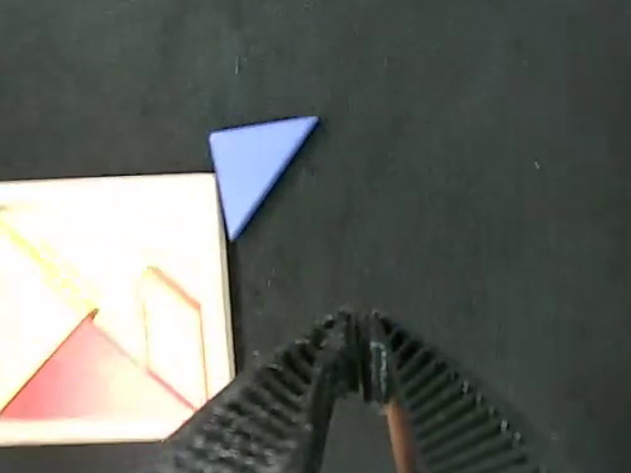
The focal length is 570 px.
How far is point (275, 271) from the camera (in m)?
0.268
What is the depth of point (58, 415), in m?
0.272
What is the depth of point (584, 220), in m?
0.262
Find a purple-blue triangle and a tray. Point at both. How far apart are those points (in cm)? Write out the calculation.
Purple-blue triangle: at (253, 161), depth ≈ 25.5 cm
Tray: at (76, 213), depth ≈ 26.6 cm
Difference across the image ≈ 8.7 cm
Depth difference = 26.6 − 25.5 = 1.1 cm
Total distance = √(difference across the image² + depth difference²) = √(8.7² + 1.1²) = 8.8 cm
